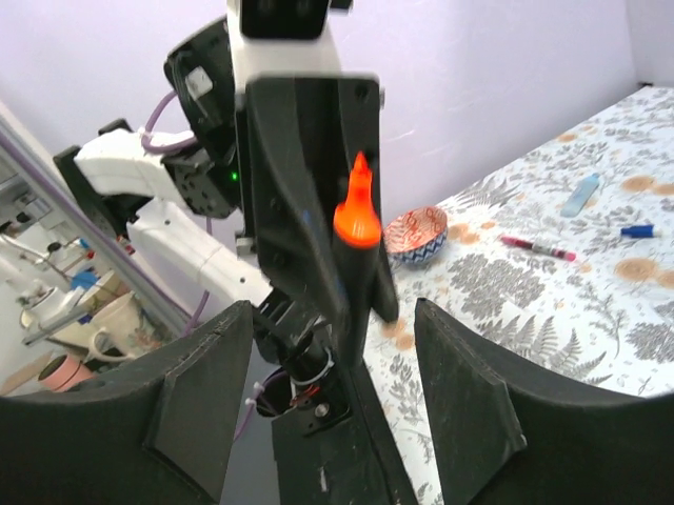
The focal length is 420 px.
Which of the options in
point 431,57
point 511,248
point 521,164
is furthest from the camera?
point 521,164

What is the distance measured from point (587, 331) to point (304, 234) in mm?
392

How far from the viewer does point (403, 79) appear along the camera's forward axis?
0.734 metres

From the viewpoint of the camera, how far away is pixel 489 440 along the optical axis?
7.6 cm

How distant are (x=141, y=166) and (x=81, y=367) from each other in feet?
1.789

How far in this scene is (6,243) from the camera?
1127 millimetres

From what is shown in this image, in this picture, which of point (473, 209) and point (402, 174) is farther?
point (402, 174)

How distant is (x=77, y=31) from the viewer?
0.603 metres

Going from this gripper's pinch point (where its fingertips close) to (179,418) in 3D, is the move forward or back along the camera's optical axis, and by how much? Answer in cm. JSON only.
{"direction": "back", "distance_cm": 6.8}

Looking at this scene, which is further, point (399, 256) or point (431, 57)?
point (431, 57)

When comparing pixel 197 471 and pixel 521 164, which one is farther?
pixel 521 164

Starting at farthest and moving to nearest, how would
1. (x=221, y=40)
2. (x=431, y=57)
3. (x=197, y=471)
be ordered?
(x=431, y=57)
(x=221, y=40)
(x=197, y=471)

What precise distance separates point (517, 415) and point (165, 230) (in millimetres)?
509

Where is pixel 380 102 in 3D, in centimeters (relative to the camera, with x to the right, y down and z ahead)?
(2.1, -7.6, 20.4)

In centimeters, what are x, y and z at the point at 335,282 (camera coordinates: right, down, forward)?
(-0.1, 1.0, 16.7)

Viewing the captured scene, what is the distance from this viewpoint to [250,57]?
0.199 meters

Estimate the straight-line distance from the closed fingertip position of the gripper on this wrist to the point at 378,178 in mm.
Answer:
79

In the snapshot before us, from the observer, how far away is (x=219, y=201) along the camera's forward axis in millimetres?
328

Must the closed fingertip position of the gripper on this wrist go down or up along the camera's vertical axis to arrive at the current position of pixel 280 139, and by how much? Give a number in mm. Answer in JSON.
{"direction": "up", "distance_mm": 72}

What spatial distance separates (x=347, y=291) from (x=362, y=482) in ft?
1.121

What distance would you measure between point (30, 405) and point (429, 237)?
0.681 meters

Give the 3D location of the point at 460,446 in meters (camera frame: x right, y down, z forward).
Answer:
(0.028, 0.043, 0.093)

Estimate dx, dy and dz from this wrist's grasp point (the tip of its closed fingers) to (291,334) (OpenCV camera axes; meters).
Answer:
(-0.055, 0.075, 0.357)

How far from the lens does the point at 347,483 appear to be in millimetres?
435

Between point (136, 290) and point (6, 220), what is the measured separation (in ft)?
1.225

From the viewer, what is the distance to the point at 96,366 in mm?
907

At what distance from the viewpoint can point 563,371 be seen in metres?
0.415
